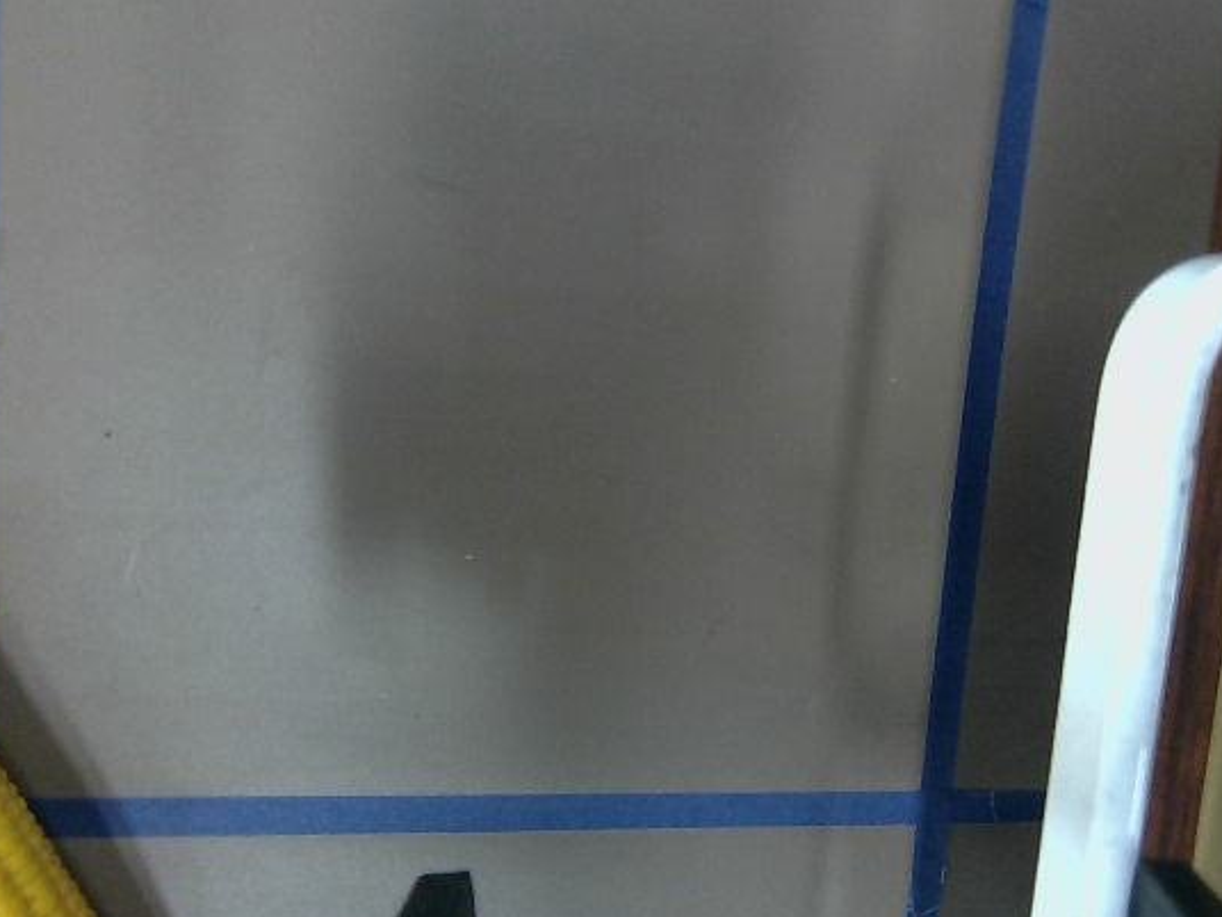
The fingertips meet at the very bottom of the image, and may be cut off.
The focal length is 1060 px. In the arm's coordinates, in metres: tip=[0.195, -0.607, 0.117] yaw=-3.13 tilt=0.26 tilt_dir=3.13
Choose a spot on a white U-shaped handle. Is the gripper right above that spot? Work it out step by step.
White U-shaped handle: pixel (1182, 322)
Where the gripper would land: (641, 679)
Offset right in the image ≈ 0.040 m
Offset up in the image ≈ 0.083 m
Image right, in the arm's axes = (cos(yaw), sin(yaw)) = (cos(-3.13), sin(-3.13)) = (-1.000, -0.012)
Image up, in the arm's axes = (-sin(yaw), cos(yaw)) = (0.012, -1.000)
Move = offset right × image right + offset up × image up = 0.040 × (-1.000, -0.012) + 0.083 × (0.012, -1.000) = (-0.039, -0.083) m
Goal = tip + move = (0.195, -0.607) + (-0.039, -0.083) = (0.156, -0.690) m
Distance to move = √((-0.039)² + (-0.083)²) = 0.092 m
Lined up (within 0.02 m)? 0.092 ≥ 0.02, so no
